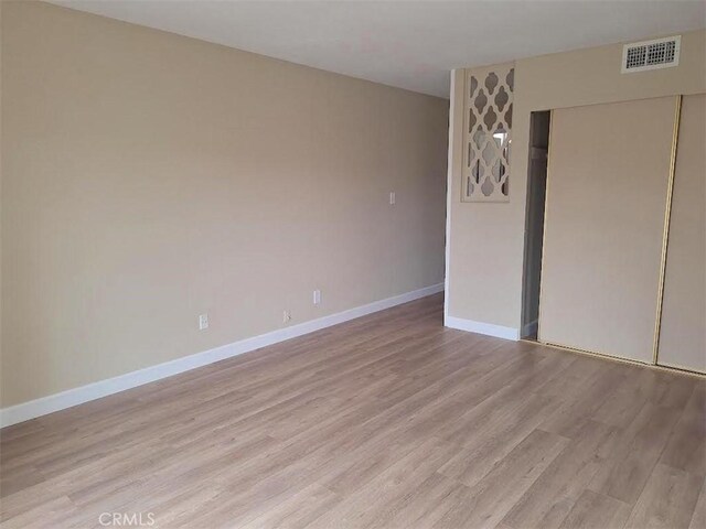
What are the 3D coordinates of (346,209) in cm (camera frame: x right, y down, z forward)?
(-6, -56, 510)

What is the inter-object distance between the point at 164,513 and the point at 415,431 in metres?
1.39

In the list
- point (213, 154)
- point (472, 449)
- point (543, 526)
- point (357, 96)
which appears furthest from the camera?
point (357, 96)

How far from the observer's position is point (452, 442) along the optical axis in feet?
9.07

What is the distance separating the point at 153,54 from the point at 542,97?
304 centimetres

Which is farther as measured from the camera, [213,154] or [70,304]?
[213,154]

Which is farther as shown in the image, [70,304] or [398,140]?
[398,140]

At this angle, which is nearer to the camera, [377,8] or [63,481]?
[63,481]

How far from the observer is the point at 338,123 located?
4887 millimetres

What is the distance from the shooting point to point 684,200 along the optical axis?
365cm

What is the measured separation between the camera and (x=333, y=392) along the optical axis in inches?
135

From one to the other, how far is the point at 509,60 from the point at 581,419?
2.98 meters

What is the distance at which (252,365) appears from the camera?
3.96 m

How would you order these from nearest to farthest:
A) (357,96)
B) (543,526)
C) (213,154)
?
(543,526) → (213,154) → (357,96)

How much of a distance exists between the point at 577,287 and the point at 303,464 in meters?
2.84

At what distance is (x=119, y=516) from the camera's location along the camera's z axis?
216 cm

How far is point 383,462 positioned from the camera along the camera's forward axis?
257cm

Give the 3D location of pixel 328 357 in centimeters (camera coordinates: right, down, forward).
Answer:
(-21, 77, 413)

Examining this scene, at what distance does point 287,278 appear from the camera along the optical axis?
455 cm

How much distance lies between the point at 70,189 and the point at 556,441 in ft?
10.6

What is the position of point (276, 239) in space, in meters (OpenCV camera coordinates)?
(-0.67, -0.22, 4.40)

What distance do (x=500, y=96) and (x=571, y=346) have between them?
2.34 m

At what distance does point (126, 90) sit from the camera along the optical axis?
3291 mm
